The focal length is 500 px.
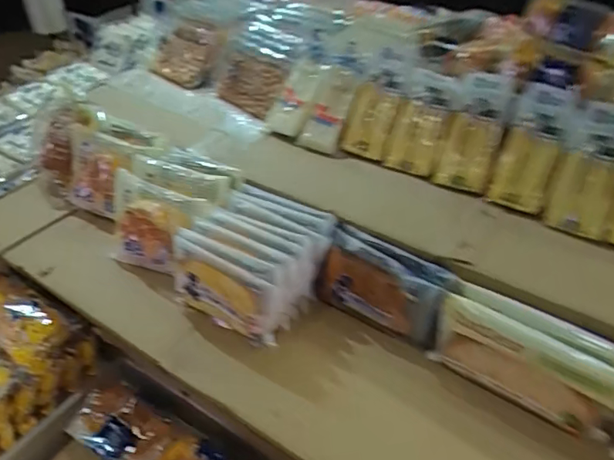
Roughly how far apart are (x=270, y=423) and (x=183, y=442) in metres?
0.173

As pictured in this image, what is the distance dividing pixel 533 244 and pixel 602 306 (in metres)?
0.100

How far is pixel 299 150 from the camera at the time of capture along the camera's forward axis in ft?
2.391

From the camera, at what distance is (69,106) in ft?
2.511

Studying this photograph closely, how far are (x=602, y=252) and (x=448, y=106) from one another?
0.249 m

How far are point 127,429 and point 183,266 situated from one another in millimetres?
238

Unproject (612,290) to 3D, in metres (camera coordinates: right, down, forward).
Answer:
(0.344, 0.068, 0.568)

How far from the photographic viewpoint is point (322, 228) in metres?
0.595

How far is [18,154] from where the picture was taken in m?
0.848

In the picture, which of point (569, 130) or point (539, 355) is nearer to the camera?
point (539, 355)

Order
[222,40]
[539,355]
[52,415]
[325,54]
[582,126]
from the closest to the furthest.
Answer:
[539,355], [582,126], [52,415], [325,54], [222,40]

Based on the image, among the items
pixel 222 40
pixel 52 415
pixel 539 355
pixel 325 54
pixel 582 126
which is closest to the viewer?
pixel 539 355

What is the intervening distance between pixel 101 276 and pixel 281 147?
0.305 m

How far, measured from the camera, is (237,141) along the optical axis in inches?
29.47

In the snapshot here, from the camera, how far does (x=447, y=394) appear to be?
1.753ft

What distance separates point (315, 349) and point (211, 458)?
0.590ft

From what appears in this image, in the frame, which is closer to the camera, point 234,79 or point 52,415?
point 52,415

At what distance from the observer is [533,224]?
0.610 metres

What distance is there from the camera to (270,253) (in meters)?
0.568

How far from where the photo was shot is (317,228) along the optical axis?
59.6 cm

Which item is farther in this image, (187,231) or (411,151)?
(411,151)

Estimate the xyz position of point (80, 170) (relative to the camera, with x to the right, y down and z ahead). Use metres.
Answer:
(-0.341, -0.089, 0.760)

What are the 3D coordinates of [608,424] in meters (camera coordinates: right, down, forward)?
(0.297, 0.192, 0.498)
